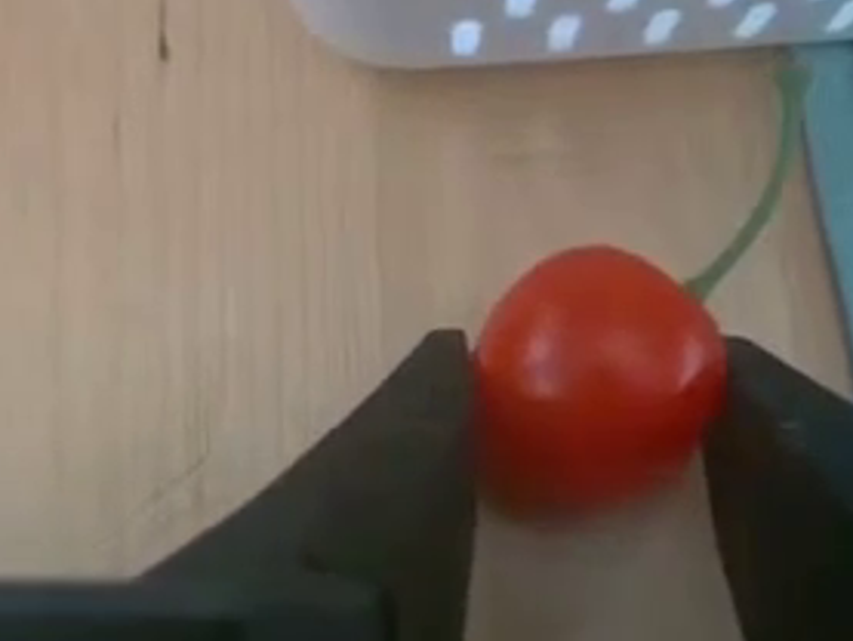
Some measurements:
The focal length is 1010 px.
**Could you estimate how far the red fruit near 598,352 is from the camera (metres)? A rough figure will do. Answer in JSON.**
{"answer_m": 0.09}

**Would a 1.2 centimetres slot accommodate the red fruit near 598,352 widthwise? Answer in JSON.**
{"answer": false}

